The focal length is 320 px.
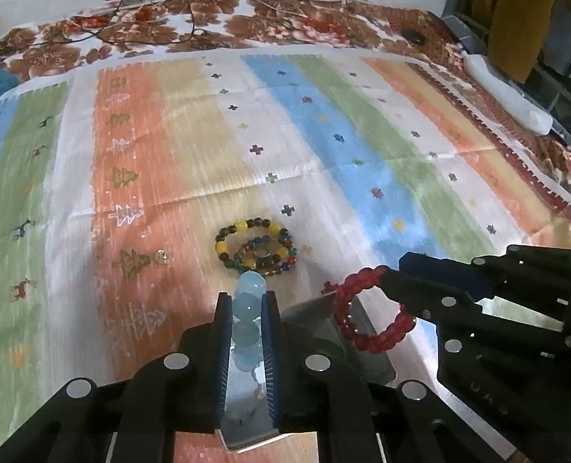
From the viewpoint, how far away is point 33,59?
50.0 cm

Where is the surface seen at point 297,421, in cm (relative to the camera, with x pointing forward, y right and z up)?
(6.5, 0.4, -4.5)

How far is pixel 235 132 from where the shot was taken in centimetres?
45.2

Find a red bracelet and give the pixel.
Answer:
(368, 308)

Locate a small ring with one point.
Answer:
(162, 256)

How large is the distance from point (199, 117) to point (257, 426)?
1.430ft

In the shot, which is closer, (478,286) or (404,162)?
(478,286)

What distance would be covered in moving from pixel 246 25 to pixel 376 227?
0.672 m

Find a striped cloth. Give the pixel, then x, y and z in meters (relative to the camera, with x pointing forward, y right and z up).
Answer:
(157, 155), at (0.397, -0.173, 0.105)

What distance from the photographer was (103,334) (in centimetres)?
24.3

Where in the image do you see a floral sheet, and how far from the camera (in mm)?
(157, 22), 652 mm

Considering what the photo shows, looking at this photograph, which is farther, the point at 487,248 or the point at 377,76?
the point at 377,76

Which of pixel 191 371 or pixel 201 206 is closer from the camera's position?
pixel 191 371

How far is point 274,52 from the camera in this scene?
662mm

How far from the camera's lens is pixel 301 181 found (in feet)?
1.351

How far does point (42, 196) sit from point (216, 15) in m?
0.696

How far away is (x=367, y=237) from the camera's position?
14.84 inches

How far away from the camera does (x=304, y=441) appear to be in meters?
0.229

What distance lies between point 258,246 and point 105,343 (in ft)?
0.619

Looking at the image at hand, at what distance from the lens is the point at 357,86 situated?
2.068ft

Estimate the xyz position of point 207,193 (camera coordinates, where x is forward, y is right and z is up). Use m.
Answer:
(0.375, -0.095, 0.047)
